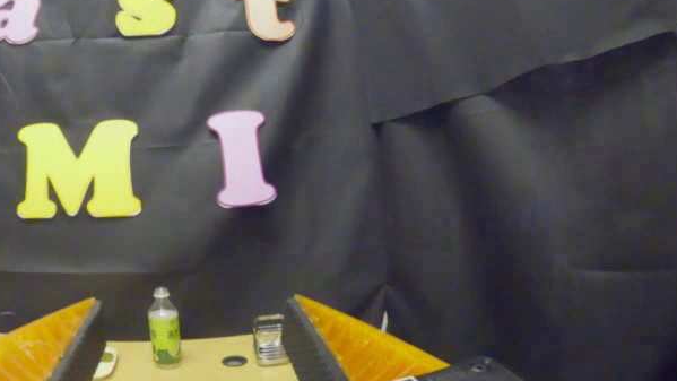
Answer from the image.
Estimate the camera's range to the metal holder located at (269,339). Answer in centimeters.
69.9
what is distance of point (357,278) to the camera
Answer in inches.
45.8
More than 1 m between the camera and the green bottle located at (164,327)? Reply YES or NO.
NO.
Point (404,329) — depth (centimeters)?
110.7
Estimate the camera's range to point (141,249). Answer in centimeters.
85.7
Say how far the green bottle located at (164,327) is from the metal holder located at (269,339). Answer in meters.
0.219
